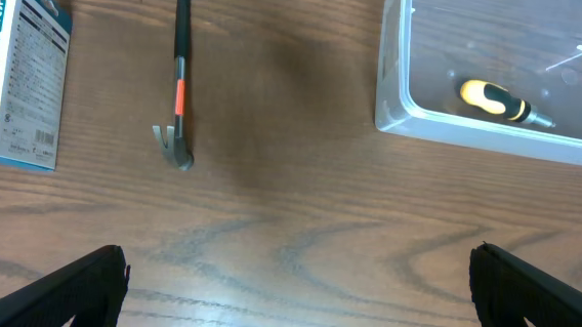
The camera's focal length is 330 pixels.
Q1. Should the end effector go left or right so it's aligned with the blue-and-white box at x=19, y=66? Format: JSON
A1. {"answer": "left"}

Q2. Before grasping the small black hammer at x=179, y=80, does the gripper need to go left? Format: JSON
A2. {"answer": true}

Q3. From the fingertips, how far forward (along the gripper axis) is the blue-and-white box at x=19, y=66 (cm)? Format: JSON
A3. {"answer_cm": 17.6}

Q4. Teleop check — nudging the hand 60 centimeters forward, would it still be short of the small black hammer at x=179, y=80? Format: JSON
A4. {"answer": false}

